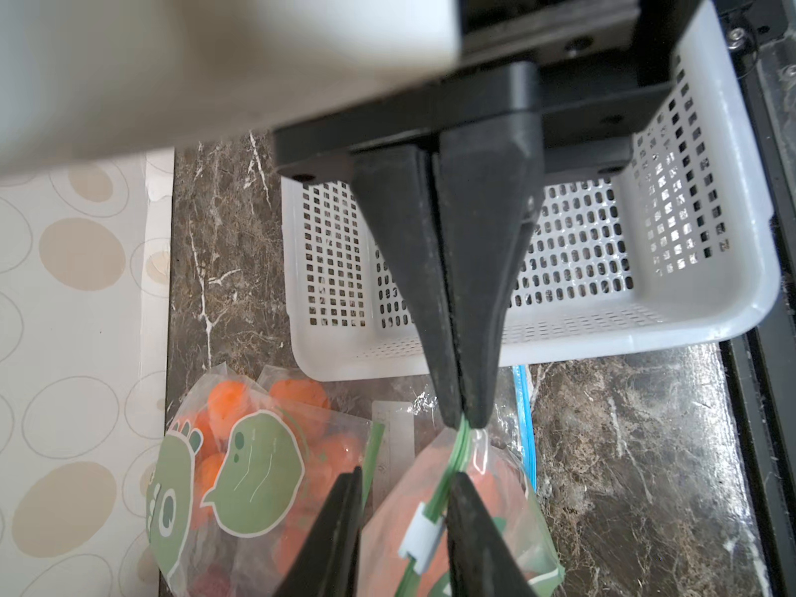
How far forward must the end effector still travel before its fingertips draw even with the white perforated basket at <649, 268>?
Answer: 202 millimeters
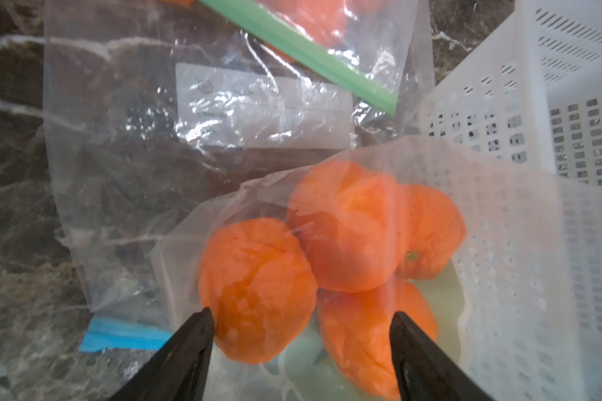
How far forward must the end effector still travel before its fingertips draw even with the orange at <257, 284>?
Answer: 13 millimeters
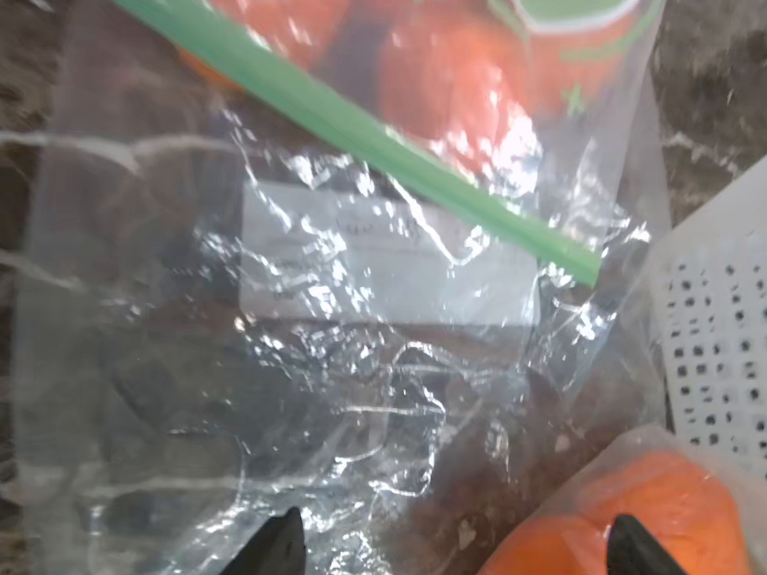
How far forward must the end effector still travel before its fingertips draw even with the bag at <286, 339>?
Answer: 82 millimeters
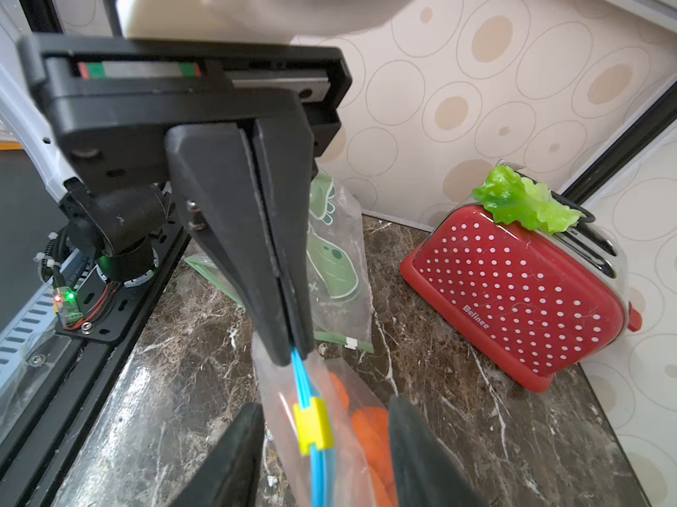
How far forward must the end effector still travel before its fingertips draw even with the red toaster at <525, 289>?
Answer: 258 millimeters
